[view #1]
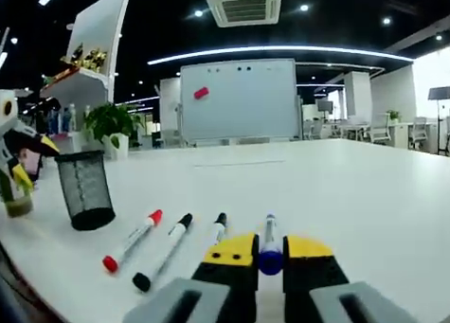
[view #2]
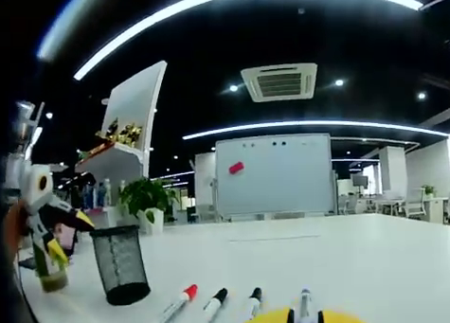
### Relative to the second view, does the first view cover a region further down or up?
down

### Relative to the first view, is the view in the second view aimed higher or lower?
higher

